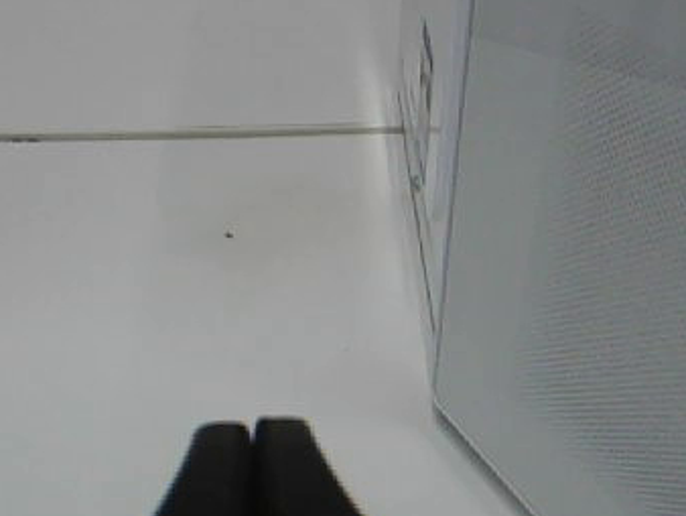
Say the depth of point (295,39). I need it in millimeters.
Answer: about 719 millimeters
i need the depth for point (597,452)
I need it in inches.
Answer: about 13.3 inches
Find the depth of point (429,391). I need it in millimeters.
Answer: about 451 millimeters
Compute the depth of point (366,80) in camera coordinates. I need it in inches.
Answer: about 26.5 inches
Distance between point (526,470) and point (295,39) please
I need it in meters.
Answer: about 0.422 meters
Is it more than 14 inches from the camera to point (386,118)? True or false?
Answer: true
